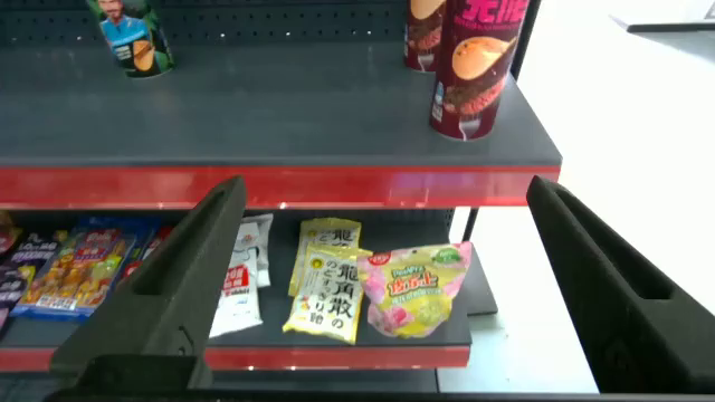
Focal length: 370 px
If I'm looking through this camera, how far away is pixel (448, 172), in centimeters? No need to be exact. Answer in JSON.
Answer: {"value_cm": 34}
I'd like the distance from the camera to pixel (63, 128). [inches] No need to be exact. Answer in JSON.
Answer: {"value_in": 16}
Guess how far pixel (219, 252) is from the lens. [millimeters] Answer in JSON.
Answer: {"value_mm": 105}
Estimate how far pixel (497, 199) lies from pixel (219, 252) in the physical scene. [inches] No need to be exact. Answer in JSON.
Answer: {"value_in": 12}
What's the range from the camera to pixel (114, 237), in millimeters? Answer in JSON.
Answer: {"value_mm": 782}
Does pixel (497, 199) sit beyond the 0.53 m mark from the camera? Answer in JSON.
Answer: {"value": false}
